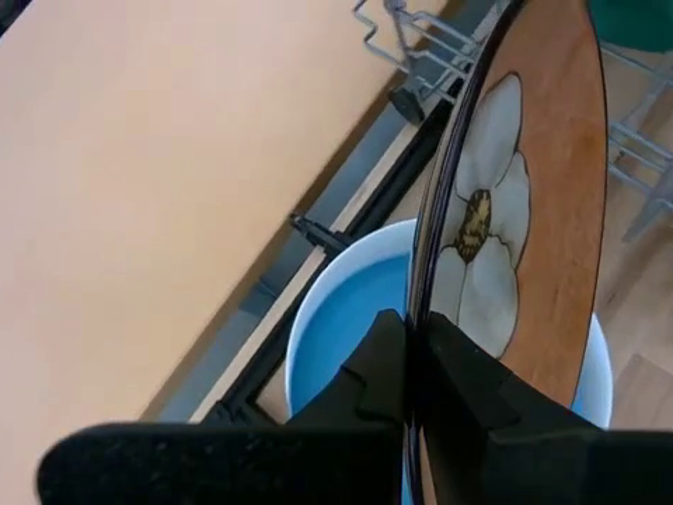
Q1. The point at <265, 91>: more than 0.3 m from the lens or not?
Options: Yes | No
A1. Yes

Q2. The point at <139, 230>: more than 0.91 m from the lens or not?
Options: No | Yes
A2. No

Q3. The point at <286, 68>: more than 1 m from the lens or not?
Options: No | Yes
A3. No

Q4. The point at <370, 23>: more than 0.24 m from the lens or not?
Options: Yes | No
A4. Yes

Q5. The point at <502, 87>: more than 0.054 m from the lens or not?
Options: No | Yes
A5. Yes

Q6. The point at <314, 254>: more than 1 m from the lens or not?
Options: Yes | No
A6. No

